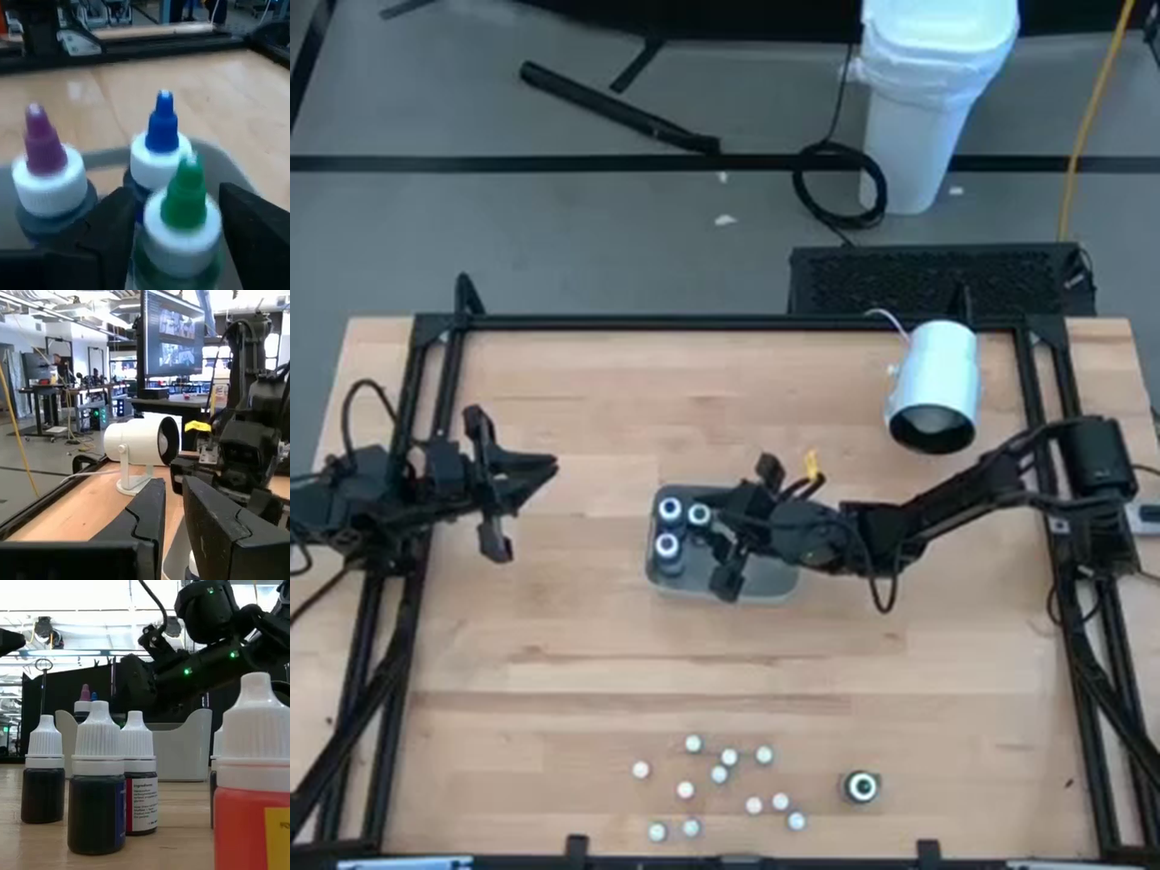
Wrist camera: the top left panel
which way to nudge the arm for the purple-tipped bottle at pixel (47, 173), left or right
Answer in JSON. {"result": "left"}
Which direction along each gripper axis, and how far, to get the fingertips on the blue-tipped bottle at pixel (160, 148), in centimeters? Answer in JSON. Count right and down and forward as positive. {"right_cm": -0.7, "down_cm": -1.4, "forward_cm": 1.2}
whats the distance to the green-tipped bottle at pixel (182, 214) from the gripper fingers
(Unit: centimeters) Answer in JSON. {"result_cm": 2.3}
